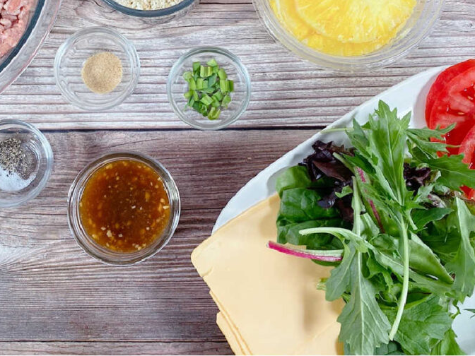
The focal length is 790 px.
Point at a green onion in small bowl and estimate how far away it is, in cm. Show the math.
Position in the image: (209, 87)
Edges: (171, 68), (246, 107)
Span in the image = √((246 − 171)² + (107 − 68)²) = 85 px
Actual span ≈ 5.6 cm
Distance = focal length × actual span / span in the image = 790 × 5.6 / 85 = 52.0 cm
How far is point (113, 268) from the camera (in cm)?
52.4
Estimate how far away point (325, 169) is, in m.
0.465
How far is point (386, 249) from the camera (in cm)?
44.4
